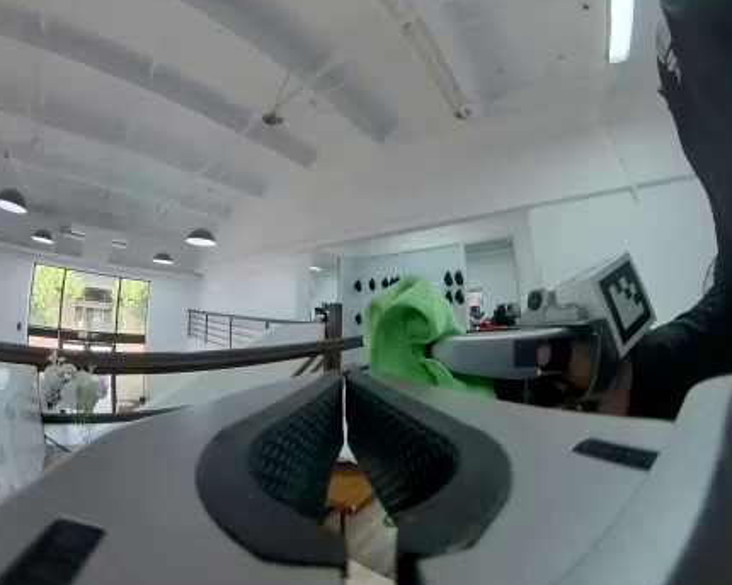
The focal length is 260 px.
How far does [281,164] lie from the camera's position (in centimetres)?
381.1

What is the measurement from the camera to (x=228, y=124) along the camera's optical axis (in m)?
2.65

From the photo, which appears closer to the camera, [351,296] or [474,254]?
[474,254]

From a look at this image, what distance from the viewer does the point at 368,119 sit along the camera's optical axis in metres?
2.88

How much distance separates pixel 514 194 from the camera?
2.39 metres

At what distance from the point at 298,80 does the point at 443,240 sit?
351.5 centimetres

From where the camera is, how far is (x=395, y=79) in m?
2.21

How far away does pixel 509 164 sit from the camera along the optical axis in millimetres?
2399

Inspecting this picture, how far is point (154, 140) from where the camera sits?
8.929ft

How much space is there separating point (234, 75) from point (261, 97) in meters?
0.45

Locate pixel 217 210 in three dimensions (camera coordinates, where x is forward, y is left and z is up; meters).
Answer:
(4.831, 3.233, 1.725)

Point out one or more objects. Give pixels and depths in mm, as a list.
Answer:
- green cloth (411, 335): 180 mm

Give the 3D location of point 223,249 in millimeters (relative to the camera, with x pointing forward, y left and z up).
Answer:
(5244, 3213, 914)

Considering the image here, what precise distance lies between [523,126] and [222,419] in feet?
11.15

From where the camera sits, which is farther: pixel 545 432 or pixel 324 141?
pixel 324 141

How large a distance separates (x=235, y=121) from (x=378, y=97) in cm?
194.3

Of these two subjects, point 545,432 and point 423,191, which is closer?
point 545,432

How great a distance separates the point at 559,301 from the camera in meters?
0.20
